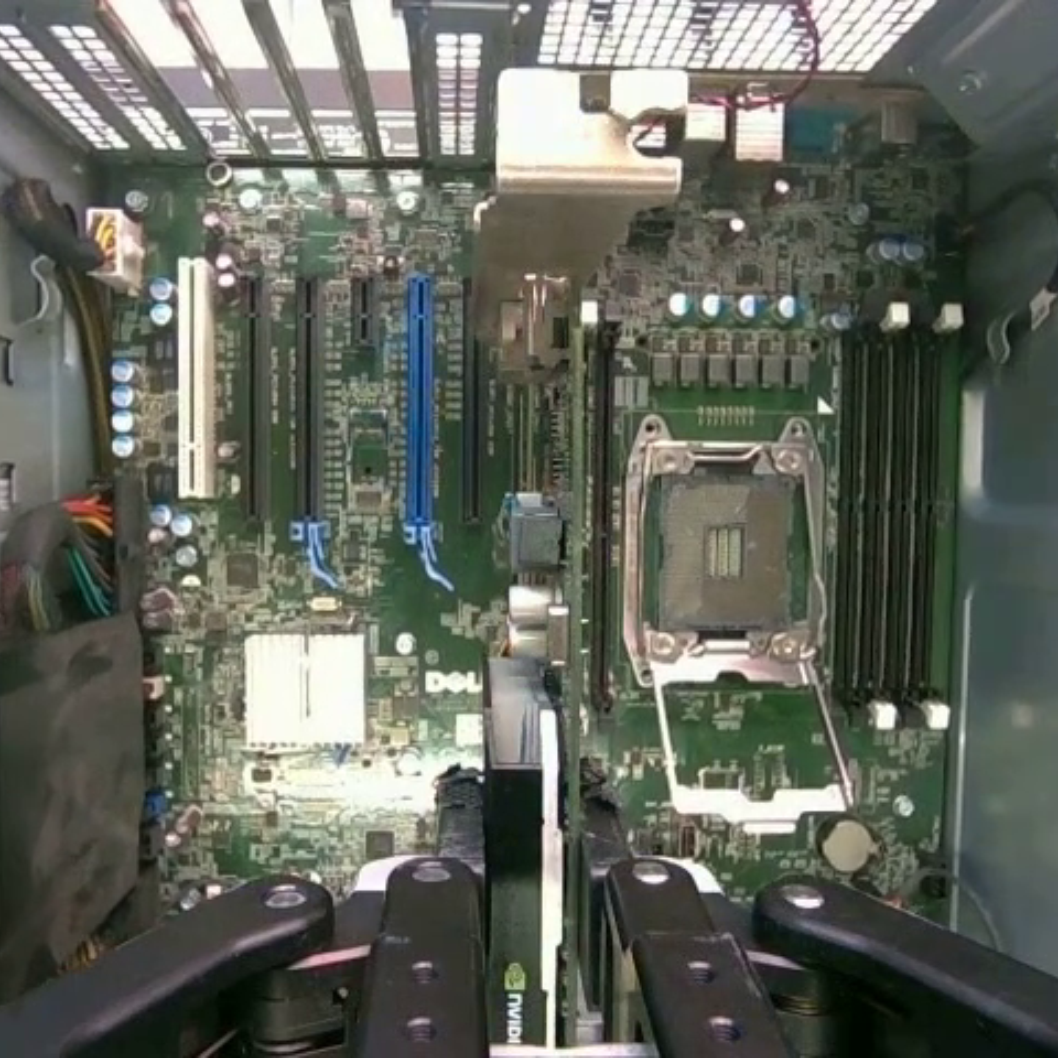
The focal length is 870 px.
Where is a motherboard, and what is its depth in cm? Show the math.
Location: (362, 486)
Endpoints: (150, 533), (950, 510)
Size in the image = √((950 - 150)² + (533 - 510)²) = 800 px
True size ≈ 30.2 cm
Depth = focal length × true size / size in the image = 870 × 30.2 / 800 = 32.8 cm
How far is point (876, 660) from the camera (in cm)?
33.1
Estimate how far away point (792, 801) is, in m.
0.288
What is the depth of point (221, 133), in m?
0.295
